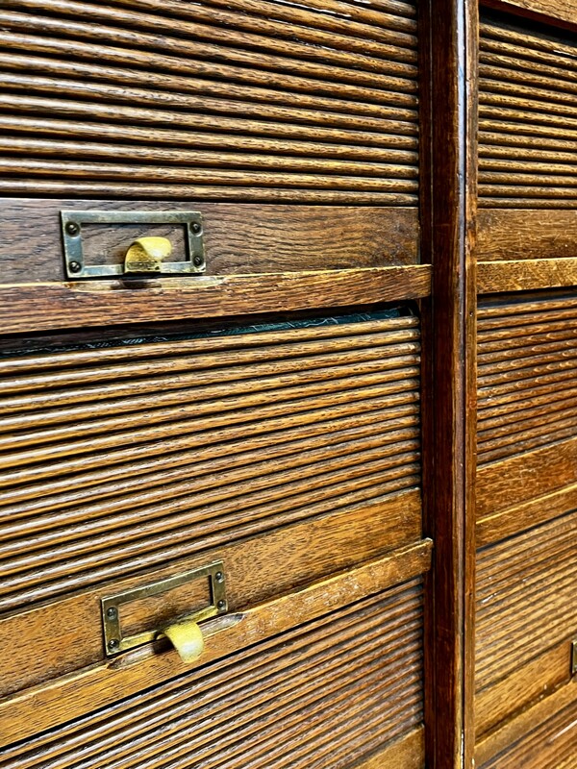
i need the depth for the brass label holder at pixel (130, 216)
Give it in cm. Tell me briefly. 49.1 cm from the camera.
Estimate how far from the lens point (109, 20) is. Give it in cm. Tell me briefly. I'd say 47.8 cm.
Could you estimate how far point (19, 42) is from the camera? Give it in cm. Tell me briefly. Depth: 45.7 cm.
